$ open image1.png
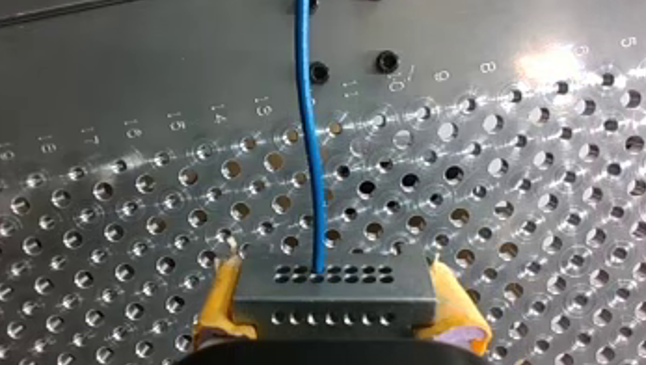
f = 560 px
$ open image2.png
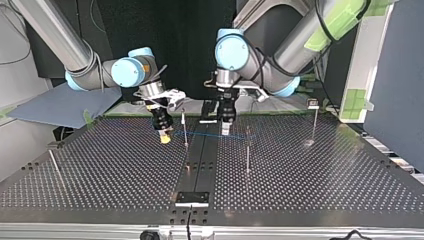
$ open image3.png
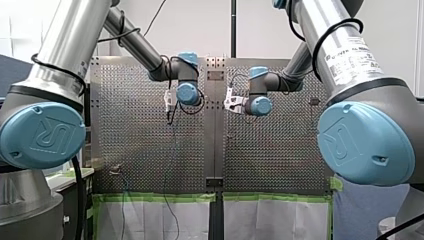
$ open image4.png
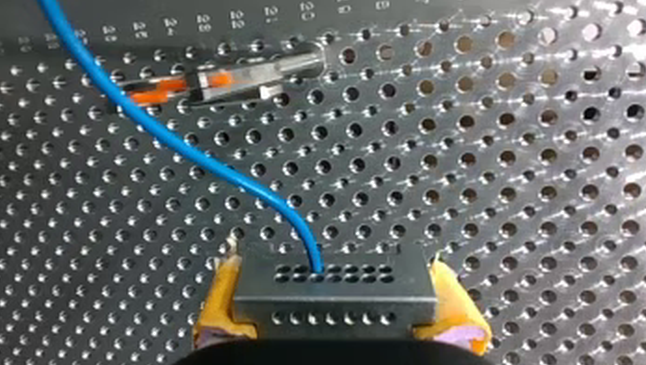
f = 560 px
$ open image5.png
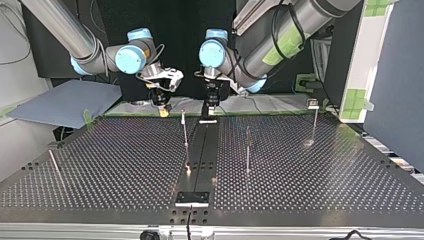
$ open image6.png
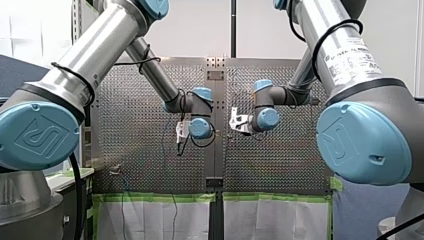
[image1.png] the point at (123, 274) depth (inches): 10.7
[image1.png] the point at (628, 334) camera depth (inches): 10.6
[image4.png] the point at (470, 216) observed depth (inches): 12.2
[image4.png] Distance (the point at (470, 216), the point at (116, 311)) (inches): 9.7
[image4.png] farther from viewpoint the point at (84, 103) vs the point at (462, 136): point at (84, 103)
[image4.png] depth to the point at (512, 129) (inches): 11.5
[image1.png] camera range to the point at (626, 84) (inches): 9.7
